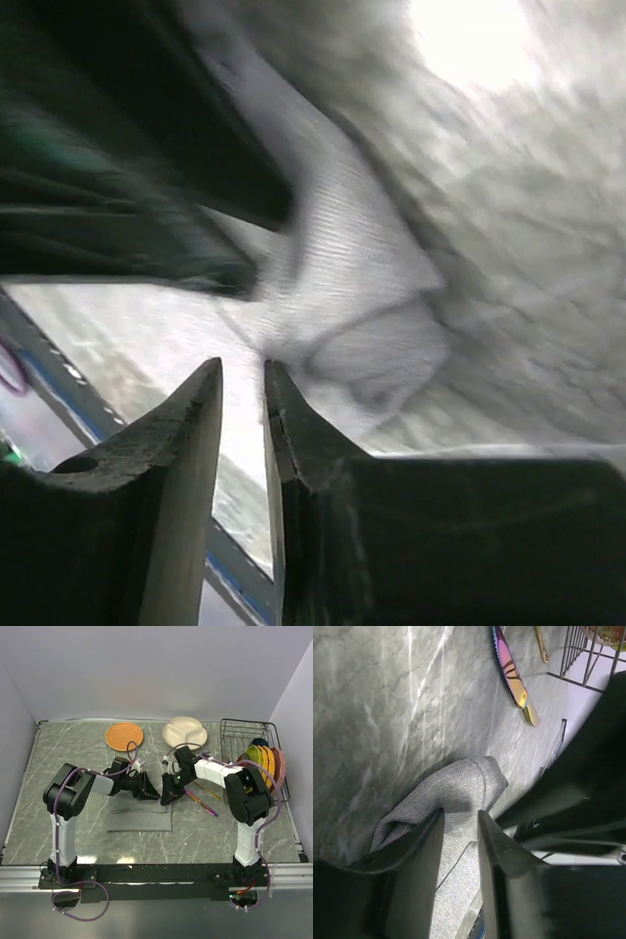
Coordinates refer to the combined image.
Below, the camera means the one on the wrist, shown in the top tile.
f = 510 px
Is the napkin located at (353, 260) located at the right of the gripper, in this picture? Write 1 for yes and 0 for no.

1

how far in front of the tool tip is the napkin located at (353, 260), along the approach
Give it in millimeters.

16

